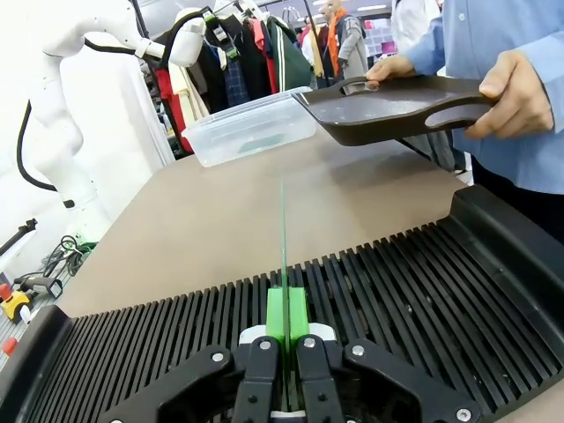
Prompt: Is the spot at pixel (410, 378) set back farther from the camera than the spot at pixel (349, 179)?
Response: no

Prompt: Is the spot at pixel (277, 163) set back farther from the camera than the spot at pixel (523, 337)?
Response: yes

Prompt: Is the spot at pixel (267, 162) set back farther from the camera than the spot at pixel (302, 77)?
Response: no

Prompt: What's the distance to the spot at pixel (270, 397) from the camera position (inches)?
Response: 3.1 inches

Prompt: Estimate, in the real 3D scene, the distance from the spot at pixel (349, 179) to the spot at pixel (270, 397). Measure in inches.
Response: 15.5 inches

